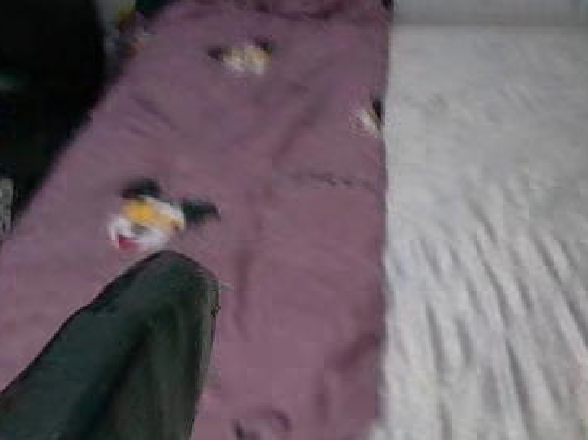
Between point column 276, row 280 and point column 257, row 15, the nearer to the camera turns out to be point column 276, row 280.
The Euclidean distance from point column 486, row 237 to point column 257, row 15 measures 755 millimetres.
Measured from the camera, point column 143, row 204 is 817 millimetres away.
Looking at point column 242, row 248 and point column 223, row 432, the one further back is point column 242, row 248.
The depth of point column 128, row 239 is 760 millimetres.
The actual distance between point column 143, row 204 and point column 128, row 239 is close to 70 millimetres.
